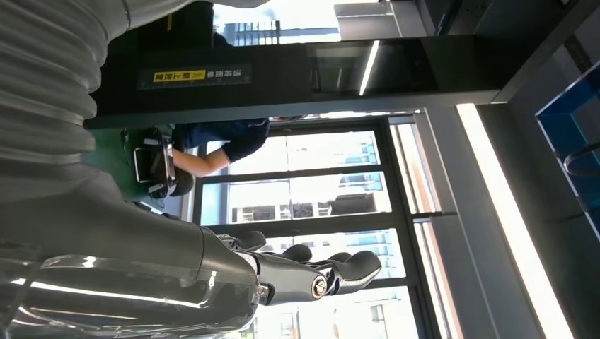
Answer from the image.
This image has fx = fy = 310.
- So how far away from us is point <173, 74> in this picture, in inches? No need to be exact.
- ~22 inches
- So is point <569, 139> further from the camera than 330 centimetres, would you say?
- no
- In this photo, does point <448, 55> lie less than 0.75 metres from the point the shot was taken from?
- yes
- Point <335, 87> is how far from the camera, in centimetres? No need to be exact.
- ~53 centimetres
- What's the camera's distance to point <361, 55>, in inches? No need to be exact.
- ~22 inches
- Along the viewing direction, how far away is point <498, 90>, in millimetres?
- ~521 millimetres
